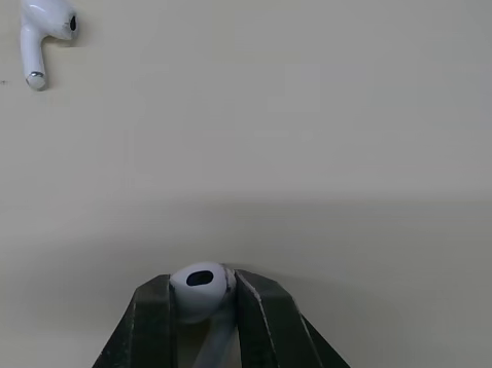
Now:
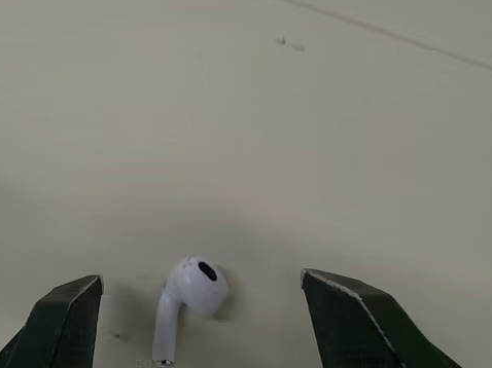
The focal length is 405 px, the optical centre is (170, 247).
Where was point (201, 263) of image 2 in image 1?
moved
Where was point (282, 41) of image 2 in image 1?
out of view
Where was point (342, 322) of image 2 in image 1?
on the gripper
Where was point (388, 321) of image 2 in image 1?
on the gripper
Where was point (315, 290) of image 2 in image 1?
on the gripper
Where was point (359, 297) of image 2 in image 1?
on the gripper
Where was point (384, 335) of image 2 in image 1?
on the gripper
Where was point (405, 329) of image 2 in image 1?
on the gripper
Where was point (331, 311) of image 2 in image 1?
on the gripper
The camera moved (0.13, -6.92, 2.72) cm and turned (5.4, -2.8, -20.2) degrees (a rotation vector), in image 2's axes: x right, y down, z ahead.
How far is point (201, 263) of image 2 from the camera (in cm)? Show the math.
In image 1: it moved, so can't triangulate
Depth: about 11.0 cm
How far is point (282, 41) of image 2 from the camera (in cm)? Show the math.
In image 1: out of view, so can't triangulate
Depth: about 16.7 cm
